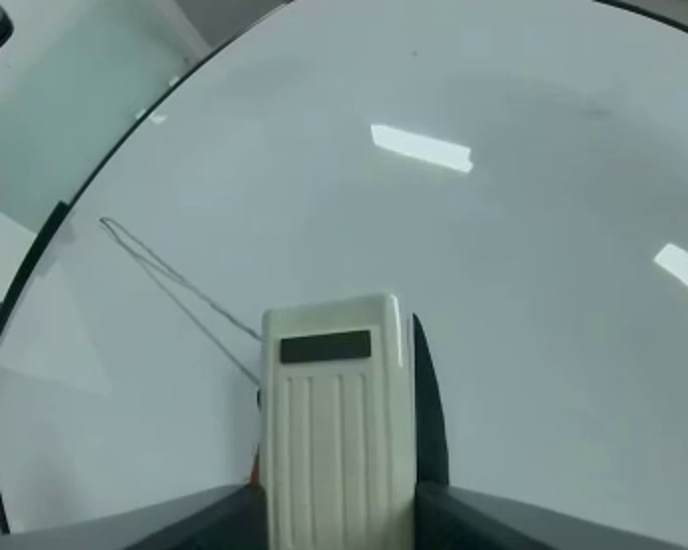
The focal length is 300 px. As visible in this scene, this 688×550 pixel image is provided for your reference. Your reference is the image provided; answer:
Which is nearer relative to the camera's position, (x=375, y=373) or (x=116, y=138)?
(x=375, y=373)

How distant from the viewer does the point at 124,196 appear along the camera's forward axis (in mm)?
301

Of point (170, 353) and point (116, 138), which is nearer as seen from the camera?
point (170, 353)

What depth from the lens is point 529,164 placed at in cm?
14.5

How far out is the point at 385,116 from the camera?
20.0 centimetres

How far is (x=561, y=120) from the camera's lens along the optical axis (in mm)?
155

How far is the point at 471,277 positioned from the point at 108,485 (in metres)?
0.239

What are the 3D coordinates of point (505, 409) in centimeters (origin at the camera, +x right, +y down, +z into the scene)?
(5.9, 4.6, 9.3)

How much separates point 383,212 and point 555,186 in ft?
0.284

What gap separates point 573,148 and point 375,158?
111 millimetres

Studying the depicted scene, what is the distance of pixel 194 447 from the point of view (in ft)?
0.408

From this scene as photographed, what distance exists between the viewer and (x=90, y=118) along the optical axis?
1.557m

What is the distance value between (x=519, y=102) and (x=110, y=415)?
0.333 meters

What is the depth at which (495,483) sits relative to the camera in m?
0.081

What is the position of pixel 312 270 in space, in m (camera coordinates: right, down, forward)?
(-0.016, -0.003, 0.153)

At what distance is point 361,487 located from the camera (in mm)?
75

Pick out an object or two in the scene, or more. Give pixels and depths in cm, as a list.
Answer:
- eraser [338,443]: 8.2 cm

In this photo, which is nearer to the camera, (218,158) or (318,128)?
(318,128)
